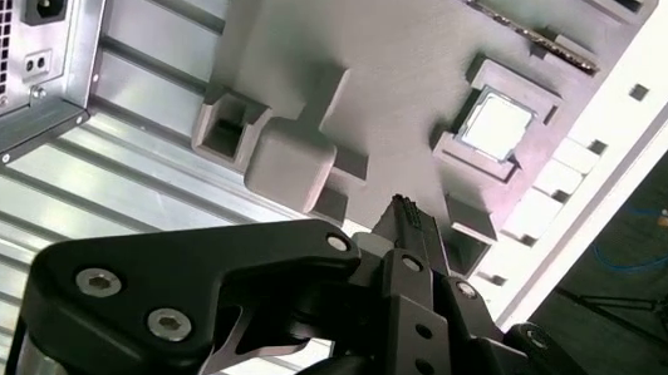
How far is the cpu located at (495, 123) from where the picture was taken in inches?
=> 11.9 inches
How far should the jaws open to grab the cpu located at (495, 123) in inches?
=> 1.3 inches
